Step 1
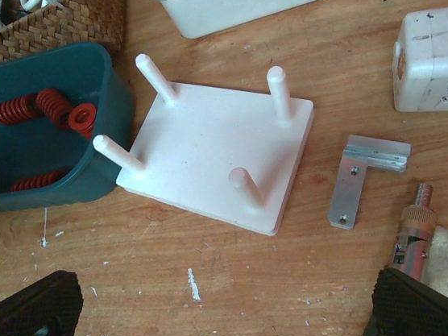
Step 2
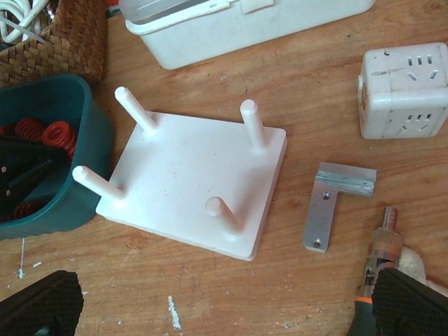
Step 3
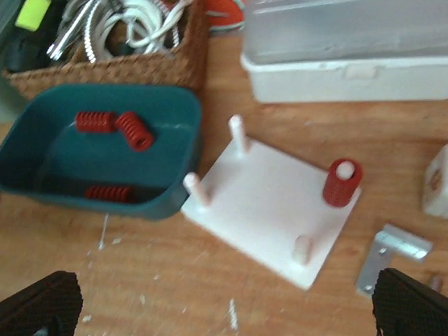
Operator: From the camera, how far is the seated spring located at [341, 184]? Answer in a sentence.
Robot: It's 28.6 cm away.
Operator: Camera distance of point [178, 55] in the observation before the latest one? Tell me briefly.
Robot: Maybe 35.6 cm.
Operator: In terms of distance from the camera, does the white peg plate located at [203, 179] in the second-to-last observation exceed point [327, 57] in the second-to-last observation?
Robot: no
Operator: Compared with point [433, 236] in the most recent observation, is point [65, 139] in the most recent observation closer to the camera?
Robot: no
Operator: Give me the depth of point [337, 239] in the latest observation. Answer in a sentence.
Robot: That's 32.2 cm.
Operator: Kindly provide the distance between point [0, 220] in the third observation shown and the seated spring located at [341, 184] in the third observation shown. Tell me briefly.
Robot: ~42.2 cm
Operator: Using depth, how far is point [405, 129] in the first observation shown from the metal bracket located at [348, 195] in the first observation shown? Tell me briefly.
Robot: 7.6 cm
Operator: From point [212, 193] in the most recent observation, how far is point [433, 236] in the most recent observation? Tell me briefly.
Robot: About 23.2 cm.
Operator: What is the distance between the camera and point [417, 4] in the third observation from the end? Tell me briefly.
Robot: Around 29.5 cm.
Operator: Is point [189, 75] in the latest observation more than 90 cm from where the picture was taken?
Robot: no
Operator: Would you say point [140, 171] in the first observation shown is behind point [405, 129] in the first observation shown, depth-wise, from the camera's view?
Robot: yes
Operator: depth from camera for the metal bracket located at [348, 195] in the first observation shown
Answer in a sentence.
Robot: I'd estimate 23.7 cm.
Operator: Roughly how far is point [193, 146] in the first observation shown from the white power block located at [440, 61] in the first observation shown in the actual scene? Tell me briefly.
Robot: Just about 19.7 cm.
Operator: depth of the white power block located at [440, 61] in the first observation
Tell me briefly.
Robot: Somewhere near 20.6 cm.
